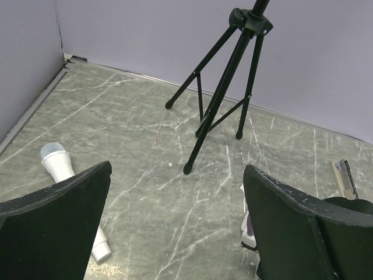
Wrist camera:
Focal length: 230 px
With 10 cm more along my pointing direction, would I still be short of the white cylinder @ x=63, y=169?
A. Yes B. No
A
How far do I need to slide sideways to line up with the white cylinder @ x=63, y=169?
A. left by 22 cm B. right by 22 cm
A
